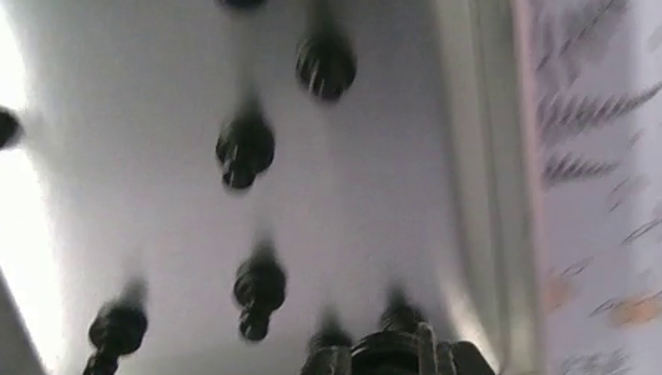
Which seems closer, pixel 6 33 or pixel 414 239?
pixel 6 33

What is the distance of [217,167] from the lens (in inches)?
7.22

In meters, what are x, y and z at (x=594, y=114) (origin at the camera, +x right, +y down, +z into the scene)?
(0.079, -0.022, 0.182)

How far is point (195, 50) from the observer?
169 mm

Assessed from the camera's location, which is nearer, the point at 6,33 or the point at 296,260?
the point at 6,33

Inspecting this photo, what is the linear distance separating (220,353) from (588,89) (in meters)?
0.142

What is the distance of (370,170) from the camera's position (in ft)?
0.605

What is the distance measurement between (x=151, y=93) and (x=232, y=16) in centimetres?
3.1

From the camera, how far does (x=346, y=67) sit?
163 millimetres

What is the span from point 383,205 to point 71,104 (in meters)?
0.091

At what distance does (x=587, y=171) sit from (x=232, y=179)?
0.108 meters

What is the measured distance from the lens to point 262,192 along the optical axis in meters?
0.187

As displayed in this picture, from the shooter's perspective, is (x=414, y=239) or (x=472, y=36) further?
(x=414, y=239)

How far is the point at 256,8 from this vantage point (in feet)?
0.526

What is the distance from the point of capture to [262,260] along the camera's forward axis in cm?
19.7

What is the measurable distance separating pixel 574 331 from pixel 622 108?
3.22 inches

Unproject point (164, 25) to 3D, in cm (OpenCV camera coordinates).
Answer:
(-4.3, -4.2, 16.6)

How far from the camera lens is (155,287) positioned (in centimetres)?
20.0

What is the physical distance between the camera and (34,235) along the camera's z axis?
0.192m

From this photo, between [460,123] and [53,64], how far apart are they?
4.35 inches

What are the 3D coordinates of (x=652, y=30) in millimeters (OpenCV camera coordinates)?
(92, -45, 171)
